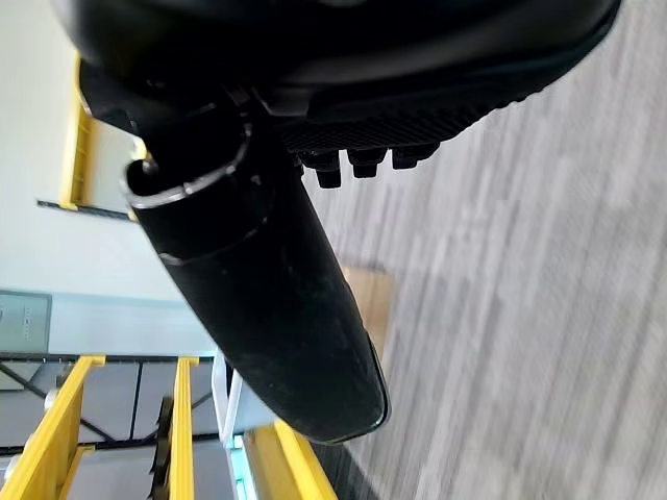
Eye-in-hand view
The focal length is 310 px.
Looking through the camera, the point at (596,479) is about 0.508 metres away.
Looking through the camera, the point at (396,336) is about 1.054 metres away.
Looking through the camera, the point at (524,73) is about 0.052 metres away.
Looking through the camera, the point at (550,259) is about 0.638 metres away.
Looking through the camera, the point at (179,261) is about 0.059 metres away.
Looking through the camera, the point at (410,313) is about 1.011 metres away.
